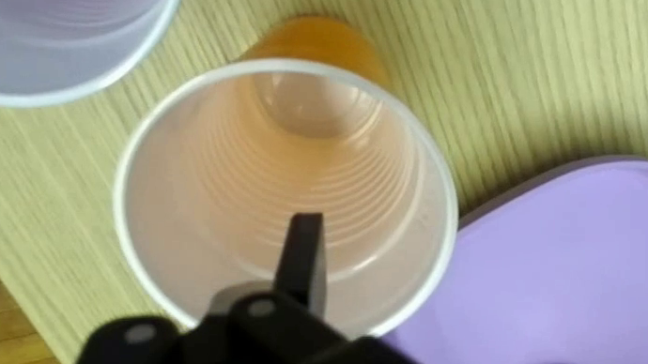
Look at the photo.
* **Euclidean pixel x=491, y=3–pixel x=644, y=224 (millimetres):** 127
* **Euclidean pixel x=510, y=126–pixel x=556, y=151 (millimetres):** 25
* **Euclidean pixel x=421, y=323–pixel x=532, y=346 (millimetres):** 59
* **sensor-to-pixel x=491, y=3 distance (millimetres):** 275
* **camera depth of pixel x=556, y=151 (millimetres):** 303
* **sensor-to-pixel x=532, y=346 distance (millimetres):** 347
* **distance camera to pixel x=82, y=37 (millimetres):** 199
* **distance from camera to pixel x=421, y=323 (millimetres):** 345
